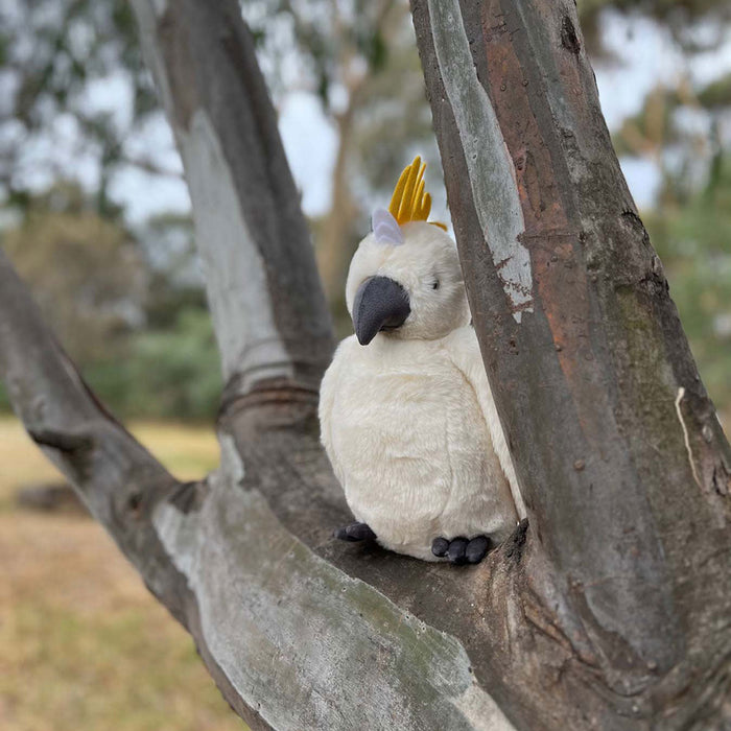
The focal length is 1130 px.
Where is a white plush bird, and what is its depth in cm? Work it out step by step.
Pixel: (417, 396)
Opposite edges: (404, 170), (435, 559)
Apparent size = √((435 − 404)² + (559 − 170)²) = 390 px
True size ≈ 28.5 cm
Depth = focal length × true size ÷ apparent size = 1130 × 28.5 ÷ 390 = 82.6 cm
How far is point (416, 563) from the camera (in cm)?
85.1
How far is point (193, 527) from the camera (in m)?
1.095
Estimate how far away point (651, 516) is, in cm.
69.3
